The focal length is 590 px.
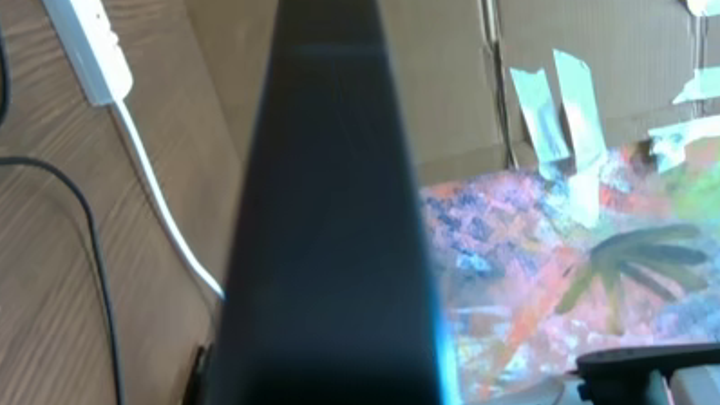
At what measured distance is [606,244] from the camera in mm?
1106

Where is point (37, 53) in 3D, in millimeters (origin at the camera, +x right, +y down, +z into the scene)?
(-252, -116, 443)

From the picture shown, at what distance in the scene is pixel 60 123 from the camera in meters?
0.455

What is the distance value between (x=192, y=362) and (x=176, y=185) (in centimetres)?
20.1

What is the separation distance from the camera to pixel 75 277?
43.3 centimetres

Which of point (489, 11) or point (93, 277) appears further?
point (489, 11)

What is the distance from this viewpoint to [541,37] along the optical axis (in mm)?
913

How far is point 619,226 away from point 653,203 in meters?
0.070

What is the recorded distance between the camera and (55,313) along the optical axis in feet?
1.318

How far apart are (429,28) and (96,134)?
1.806 ft

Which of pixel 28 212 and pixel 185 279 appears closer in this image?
pixel 28 212

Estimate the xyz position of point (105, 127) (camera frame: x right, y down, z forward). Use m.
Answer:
(-0.235, -0.069, 0.530)

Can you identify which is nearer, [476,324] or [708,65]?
[708,65]

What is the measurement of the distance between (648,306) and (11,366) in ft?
3.758

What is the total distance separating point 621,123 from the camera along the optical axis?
98.9 cm

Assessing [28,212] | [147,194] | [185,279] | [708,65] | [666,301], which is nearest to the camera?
[28,212]

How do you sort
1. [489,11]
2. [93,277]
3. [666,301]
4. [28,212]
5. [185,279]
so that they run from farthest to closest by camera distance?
1. [666,301]
2. [489,11]
3. [185,279]
4. [93,277]
5. [28,212]

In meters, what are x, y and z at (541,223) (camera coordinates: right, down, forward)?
(0.326, 0.037, 1.077)

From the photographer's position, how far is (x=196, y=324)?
64.5 cm

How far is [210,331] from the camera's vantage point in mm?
684

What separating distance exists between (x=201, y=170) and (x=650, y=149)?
746mm

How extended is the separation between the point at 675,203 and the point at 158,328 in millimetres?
924

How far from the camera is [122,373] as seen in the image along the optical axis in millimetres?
474
